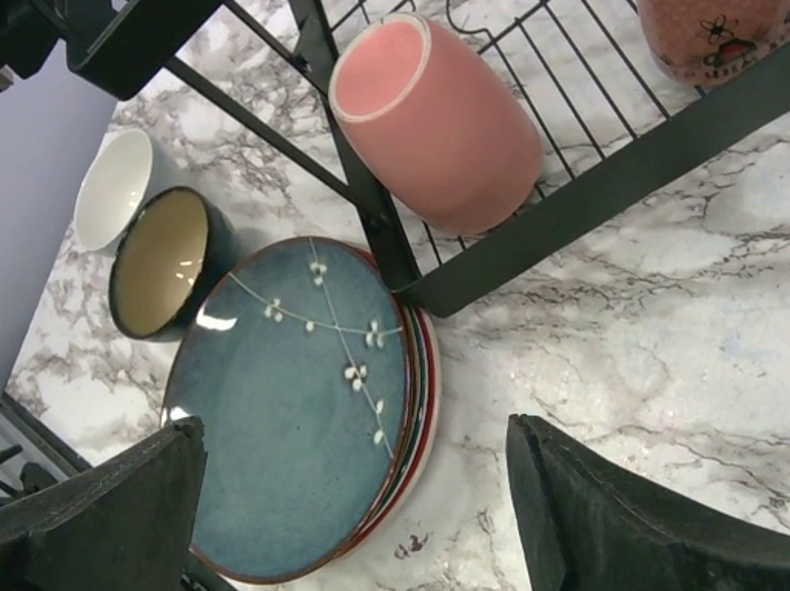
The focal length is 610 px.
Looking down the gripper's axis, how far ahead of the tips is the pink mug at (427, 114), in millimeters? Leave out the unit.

173

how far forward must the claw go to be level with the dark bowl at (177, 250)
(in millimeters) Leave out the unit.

305

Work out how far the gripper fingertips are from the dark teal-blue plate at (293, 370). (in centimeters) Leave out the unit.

24.8

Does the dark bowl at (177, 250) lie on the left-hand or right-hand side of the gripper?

left

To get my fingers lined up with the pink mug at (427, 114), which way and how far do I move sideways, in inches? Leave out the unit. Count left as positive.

-1.1

